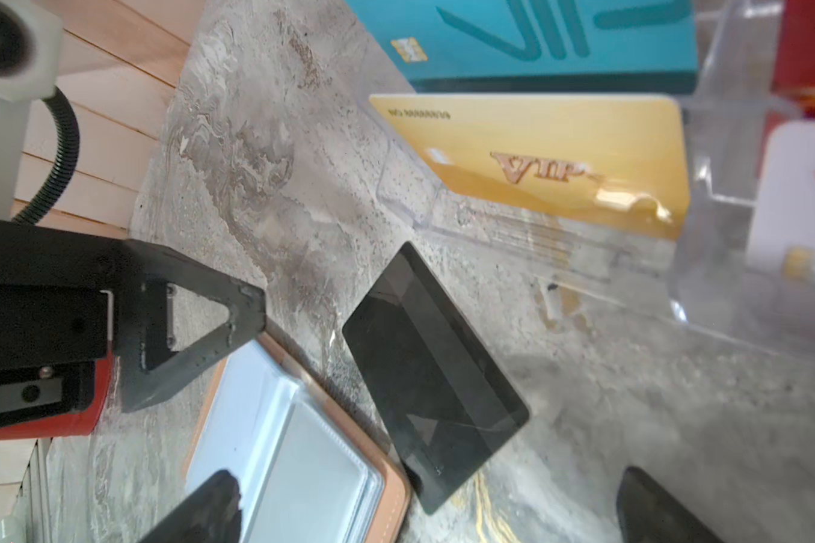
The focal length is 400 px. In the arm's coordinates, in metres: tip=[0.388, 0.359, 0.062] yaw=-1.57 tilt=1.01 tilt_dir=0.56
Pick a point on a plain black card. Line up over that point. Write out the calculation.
Plain black card: pixel (451, 409)
Spot straight below the gripper: (513, 470)
Offset right in the picture ≈ -0.024 m
Offset up in the picture ≈ 0.017 m
Picture right, in the arm's axes = (cos(yaw), sin(yaw)) = (cos(-1.57), sin(-1.57)) = (0.001, -1.000)
Picture up, in the arm's axes = (-sin(yaw), cos(yaw)) = (1.000, 0.001)
Move = offset right · picture right + offset up · picture up = -0.024 · (0.001, -1.000) + 0.017 · (1.000, 0.001) = (0.017, 0.024) m
New position = tip + move = (0.388, 0.359) + (0.017, 0.024) = (0.405, 0.383) m
Distance to move = √(0.017² + 0.024²) = 0.029 m
Lined up to begin with (within 0.02 m)? 0.029 ≥ 0.02, so no
